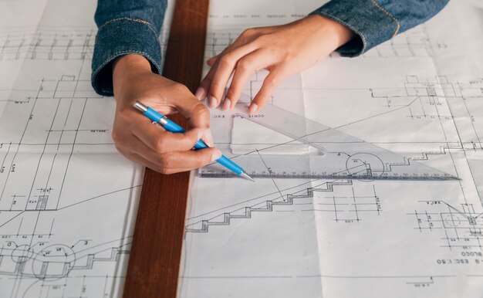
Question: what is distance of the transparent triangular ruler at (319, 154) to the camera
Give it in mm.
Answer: 545 mm

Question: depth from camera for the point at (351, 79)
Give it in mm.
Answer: 607 mm

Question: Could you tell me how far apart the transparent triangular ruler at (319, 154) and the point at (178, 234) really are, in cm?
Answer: 15.7 cm

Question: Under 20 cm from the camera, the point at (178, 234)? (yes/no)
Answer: no

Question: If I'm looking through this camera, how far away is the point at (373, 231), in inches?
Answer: 19.5 in

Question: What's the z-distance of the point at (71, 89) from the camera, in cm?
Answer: 60.1 cm

